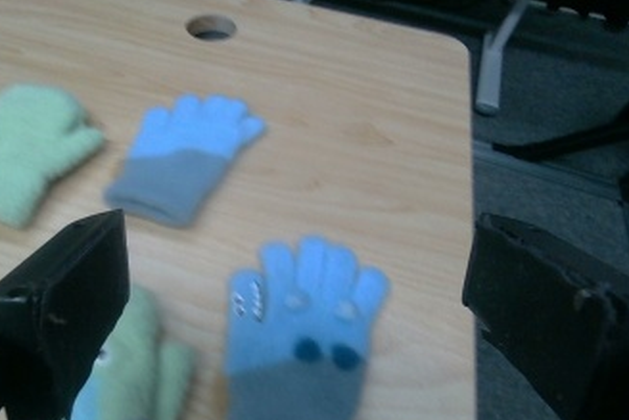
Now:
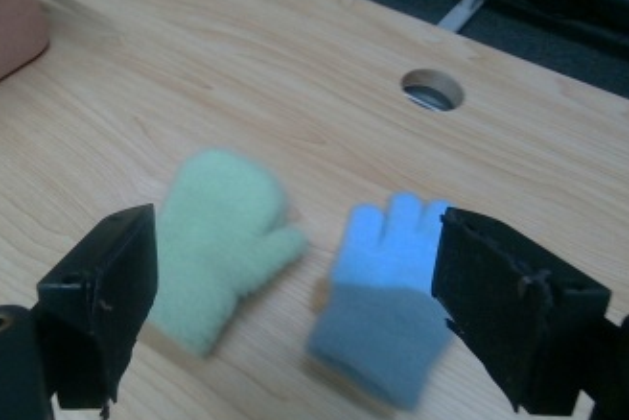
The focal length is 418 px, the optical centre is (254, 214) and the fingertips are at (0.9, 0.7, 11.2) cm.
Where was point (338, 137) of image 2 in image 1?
[134, 70]
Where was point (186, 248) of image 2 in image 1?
out of view
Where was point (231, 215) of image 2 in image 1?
[36, 126]
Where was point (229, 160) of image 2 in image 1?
[32, 89]
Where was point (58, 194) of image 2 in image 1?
out of view
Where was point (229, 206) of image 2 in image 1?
[32, 119]
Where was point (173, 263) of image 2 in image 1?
out of view
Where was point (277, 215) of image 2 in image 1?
[75, 119]
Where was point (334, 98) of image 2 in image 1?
[130, 44]
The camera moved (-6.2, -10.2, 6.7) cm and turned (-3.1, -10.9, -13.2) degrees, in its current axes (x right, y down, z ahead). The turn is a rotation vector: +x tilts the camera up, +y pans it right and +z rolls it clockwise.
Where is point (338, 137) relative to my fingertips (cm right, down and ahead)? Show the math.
In image 1: (134, 70)
Lens distortion: small
Without the rotation = (134, 70) rotated by (3.1, 10.9, 13.2) degrees = (252, 34)
Disparity in y = 34 - 137 = -103 px
Pixels from centre = 34 - 214 = -180 px
Depth = (focal length × move down - pixels from centre × move ahead) / disparity = (418 × (-10.2) - (-180) × 6.7) / (-103) = (-4263.6 - (-1206)) / (-103) = -3057.6 / (-103) = 29.7 cm
Right of the camera = (x - centre x) × depth / focal length = (338 - 254) × 29.7 / 418 = 6.0 cm
Down from the camera = (y - centre y) × depth / focal length = (137 - 214) × 29.7 / 418 = -5.5 cm
From the fingertips = (right, down, depth) - fingertips = (6.0, -5.5, 29.7) - (0.9, 0.7, 11.2) = (5.1, -6.2, 18.5) cm
Between the fingers? no
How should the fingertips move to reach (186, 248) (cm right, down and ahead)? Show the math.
In image 1: out of view, so can't triangulate
Depth by eye ≈ 22.2 cm
Right of the camera = (x - centre x) × depth / focal length = (186 - 254) × 22.2 / 418 = -3.6 cm
Down from the camera = (y - centre y) × depth / focal length = (248 - 214) × 22.2 / 418 = 1.8 cm
From the fingertips = (right, down, depth) - fingertips = (-3.6, 1.8, 22.2) - (0.9, 0.7, 11.2) = (-4.5, 1.1, 11.0) cm
Between the fingers? no
